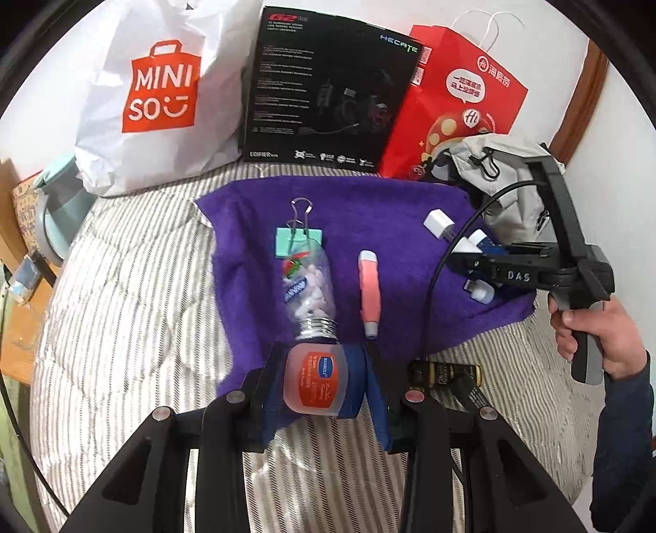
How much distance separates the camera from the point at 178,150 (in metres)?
0.223

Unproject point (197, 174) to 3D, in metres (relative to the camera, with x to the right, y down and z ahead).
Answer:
(-0.164, -0.142, 0.274)

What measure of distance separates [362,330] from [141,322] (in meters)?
0.188

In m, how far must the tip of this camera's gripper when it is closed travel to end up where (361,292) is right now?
0.094

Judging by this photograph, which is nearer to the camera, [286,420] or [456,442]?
[456,442]

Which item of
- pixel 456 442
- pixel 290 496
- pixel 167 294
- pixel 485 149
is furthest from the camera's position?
pixel 485 149

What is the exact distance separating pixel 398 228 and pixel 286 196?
0.139 metres

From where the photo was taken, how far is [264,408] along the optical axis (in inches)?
2.86

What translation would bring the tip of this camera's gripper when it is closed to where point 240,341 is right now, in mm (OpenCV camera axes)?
(-52, 0, 17)

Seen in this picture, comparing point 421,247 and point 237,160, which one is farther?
point 237,160

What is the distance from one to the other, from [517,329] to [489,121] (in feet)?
1.077

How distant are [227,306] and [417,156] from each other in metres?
0.348

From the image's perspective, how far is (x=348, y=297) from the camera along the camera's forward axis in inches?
8.64

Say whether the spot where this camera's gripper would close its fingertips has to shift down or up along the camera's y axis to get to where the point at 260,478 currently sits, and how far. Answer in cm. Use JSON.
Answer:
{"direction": "down", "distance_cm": 9.3}

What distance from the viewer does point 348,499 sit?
0.412 feet

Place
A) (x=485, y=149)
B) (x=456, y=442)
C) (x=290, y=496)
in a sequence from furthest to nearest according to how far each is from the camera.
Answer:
(x=485, y=149) > (x=290, y=496) > (x=456, y=442)

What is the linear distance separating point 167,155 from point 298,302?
234mm

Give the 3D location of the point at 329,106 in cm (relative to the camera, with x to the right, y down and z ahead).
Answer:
(0.8, -23.7, 27.5)

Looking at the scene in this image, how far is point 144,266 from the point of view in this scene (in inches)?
7.83

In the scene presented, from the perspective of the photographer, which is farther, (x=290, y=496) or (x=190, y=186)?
(x=190, y=186)

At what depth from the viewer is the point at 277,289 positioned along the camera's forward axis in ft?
0.682

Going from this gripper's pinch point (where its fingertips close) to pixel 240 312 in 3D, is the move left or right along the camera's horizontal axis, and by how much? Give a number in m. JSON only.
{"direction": "left", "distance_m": 0.054}

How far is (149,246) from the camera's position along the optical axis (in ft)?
0.699

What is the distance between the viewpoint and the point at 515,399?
7.43 inches

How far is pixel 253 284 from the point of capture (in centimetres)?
17.5

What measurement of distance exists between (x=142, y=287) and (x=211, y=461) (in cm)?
20.0

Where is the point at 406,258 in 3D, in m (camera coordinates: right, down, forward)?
(0.091, -0.028, 0.264)
